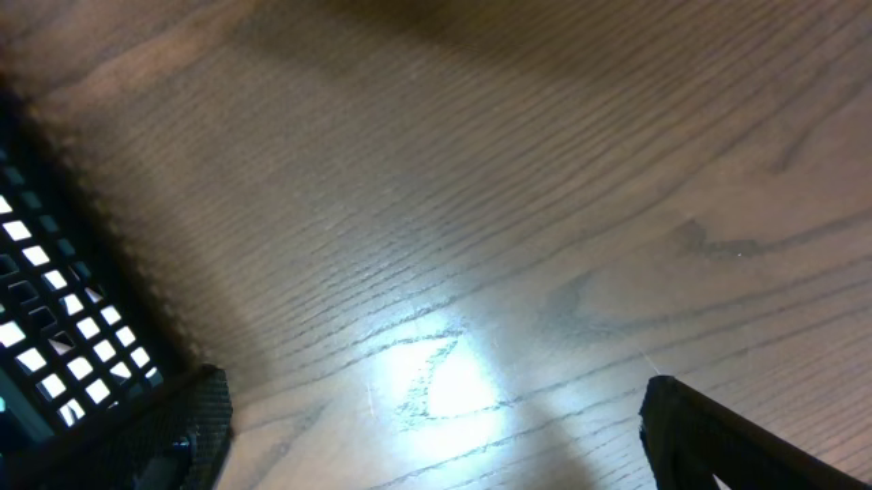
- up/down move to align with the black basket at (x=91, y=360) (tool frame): down 50 mm
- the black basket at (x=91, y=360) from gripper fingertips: 169 mm
